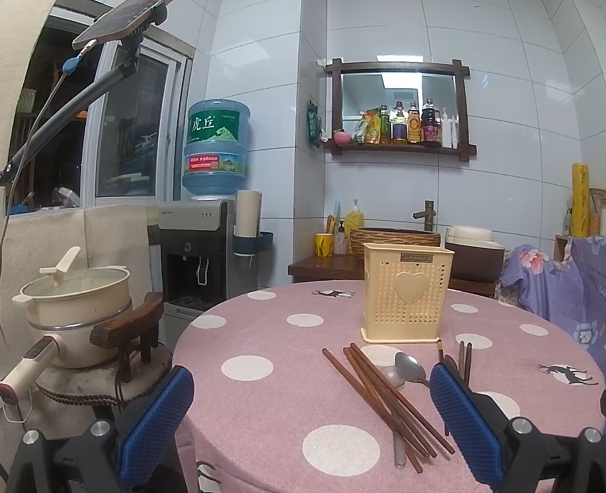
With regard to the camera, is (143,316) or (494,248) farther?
(494,248)

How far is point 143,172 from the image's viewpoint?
3.589 ft

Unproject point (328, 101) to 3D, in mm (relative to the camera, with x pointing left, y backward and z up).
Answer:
(-134, -1481, 809)

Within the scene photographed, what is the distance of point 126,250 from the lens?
0.961 m

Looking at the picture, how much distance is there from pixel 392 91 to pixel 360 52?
1.047 feet

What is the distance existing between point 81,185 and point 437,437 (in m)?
1.145

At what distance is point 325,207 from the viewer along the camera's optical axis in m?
1.560

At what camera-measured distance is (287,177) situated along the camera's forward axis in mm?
1189

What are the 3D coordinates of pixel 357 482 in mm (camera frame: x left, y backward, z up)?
(-43, -173, -185)

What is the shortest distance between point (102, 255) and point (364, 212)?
1215mm

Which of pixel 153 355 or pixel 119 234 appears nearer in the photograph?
pixel 153 355

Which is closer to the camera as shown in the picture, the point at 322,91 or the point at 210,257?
the point at 210,257

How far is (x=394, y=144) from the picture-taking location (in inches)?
51.69

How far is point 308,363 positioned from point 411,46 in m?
1.695

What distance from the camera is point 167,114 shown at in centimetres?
112.5

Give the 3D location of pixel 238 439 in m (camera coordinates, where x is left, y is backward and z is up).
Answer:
(0.063, -0.225, -0.178)

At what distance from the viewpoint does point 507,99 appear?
3.716 ft

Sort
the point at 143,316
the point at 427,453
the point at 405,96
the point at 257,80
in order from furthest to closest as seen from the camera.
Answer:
the point at 405,96, the point at 257,80, the point at 143,316, the point at 427,453

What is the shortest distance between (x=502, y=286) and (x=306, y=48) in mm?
1336

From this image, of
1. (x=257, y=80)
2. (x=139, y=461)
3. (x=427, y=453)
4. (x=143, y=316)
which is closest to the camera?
(x=139, y=461)

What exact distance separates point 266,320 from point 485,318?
1.550 ft

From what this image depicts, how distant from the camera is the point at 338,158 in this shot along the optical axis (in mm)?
1513

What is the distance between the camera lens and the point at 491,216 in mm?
1253
